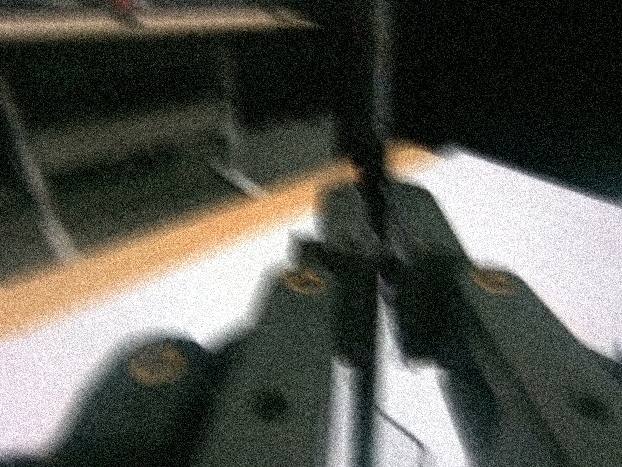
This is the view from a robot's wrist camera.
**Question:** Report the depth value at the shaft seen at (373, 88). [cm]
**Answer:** 9.4

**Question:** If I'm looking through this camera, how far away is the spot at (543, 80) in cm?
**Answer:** 91.8

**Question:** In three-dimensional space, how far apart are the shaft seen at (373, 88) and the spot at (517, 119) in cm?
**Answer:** 106.1

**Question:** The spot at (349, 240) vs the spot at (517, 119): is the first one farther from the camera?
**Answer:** no

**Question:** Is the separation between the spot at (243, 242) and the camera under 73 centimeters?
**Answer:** yes

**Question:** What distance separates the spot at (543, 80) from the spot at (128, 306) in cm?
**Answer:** 97.0

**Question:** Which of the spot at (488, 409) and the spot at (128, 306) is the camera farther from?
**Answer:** spot at (128, 306)

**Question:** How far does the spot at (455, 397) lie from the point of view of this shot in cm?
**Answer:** 7.8

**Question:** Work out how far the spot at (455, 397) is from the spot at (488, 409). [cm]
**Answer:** 1.0

